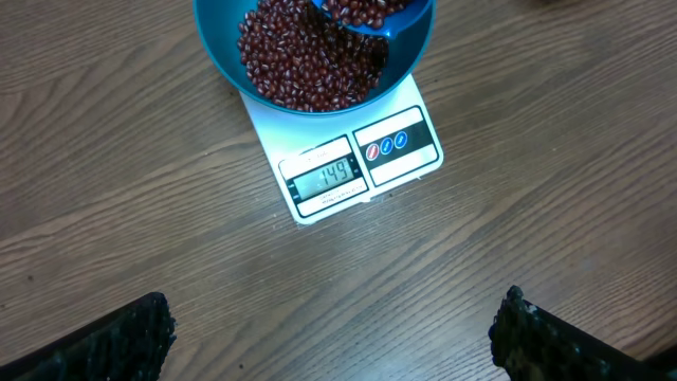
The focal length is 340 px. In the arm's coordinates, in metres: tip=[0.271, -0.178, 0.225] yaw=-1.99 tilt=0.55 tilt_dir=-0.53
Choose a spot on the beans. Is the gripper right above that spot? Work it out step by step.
Beans: at (302, 69)
Where the gripper would land: (321, 248)
Error right in the picture ≈ -0.019 m
Error up in the picture ≈ 0.147 m
Picture right, in the arm's axes = (cos(yaw), sin(yaw)) = (cos(-1.99), sin(-1.99)) = (-0.407, -0.913)
Picture up, in the arm's axes = (-sin(yaw), cos(yaw)) = (0.913, -0.407)
Move = error right * picture right + error up * picture up = -0.019 * (-0.407, -0.913) + 0.147 * (0.913, -0.407) = (0.142, -0.042) m
New position = tip + move = (0.271, -0.178) + (0.142, -0.042) = (0.413, -0.220) m
Length of the move = sqrt(0.142^2 + (-0.042)^2) = 0.148 m
Lined up (within 0.02 m)? 0.148 >= 0.02, so no
